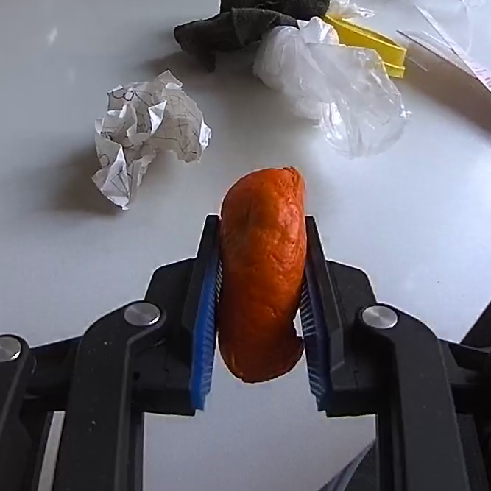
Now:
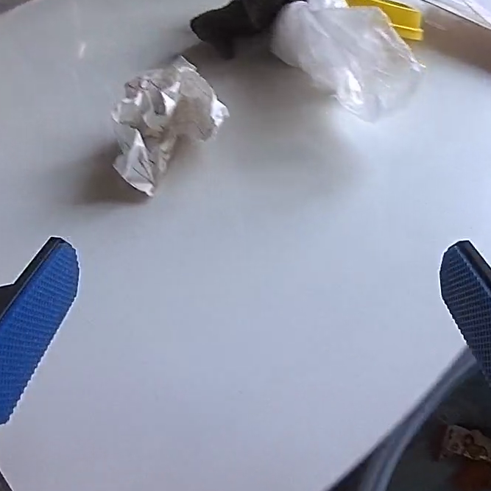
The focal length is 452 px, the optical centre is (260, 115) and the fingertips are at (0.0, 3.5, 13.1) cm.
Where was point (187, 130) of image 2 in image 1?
[166, 146]
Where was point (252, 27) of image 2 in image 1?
[237, 44]
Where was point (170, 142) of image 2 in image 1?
[148, 157]
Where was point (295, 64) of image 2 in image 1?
[278, 89]
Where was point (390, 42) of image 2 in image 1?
[382, 86]
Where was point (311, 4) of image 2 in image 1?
[304, 34]
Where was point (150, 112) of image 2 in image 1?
[134, 127]
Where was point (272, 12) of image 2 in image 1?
[260, 32]
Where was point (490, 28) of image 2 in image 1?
[469, 72]
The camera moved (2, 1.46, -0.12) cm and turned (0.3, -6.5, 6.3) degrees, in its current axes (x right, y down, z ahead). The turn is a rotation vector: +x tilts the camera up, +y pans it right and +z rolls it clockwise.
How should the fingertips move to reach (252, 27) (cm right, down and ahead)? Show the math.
Match in image 1: (237, 44)
Lens distortion: small
With the camera's turn undone = (237, 44) rotated by (-0.3, 6.5, -6.3) degrees = (281, 47)
Parallax in x = 281 - 252 = 29 px
Pixels from centre = 281 - 260 = 21 px
Depth = (focal length · move right - pixels from centre · move ahead) / parallax = (452 · 2 - 21 · (-0.12)) / 29 = (904 - (-2.52)) / 29 = 906.52 / 29 = 31.3 cm
Right of the camera = (x - centre x) · depth / focal length = (252 - 260) · 31.3 / 452 = -0.6 cm
Down from the camera = (y - centre y) · depth / focal length = (27 - 115) · 31.3 / 452 = -6.1 cm
From the fingertips = (right, down, depth) - fingertips = (-0.6, -6.1, 31.3) - (0.0, 3.5, 13.1) = (-0.6, -9.6, 18.2) cm
Between the fingers? no
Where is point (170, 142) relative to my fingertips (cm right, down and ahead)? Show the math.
Match in image 1: (148, 157)
Lens distortion: small
With the camera's turn undone = (148, 157) rotated by (-0.3, 6.5, -6.3) degrees = (206, 168)
Parallax in x = 206 - 170 = 36 px
Pixels from centre = 206 - 260 = -54 px
Depth = (focal length · move right - pixels from centre · move ahead) / parallax = (452 · 2 - (-54) · (-0.12)) / 36 = (904 - 6.48) / 36 = 897.52 / 36 = 24.9 cm
Right of the camera = (x - centre x) · depth / focal length = (170 - 260) · 24.9 / 452 = -5.0 cm
Down from the camera = (y - centre y) · depth / focal length = (142 - 115) · 24.9 / 452 = 1.5 cm
From the fingertips = (right, down, depth) - fingertips = (-5.0, 1.5, 24.9) - (0.0, 3.5, 13.1) = (-5.0, -2.0, 11.8) cm
Between the fingers? no
